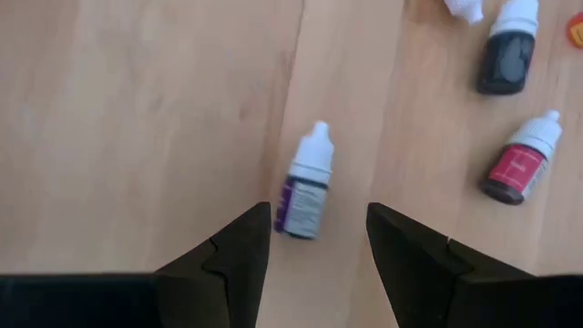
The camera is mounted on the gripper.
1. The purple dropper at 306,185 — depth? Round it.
about 13 cm
